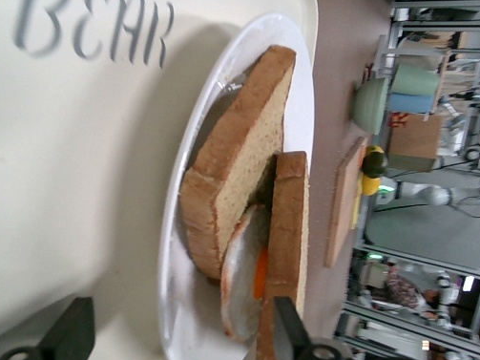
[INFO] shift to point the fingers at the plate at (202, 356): right by 0.008 m, down by 0.053 m
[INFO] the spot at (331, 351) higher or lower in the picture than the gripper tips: lower
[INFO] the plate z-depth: 0.219 m
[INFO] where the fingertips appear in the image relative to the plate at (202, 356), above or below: above
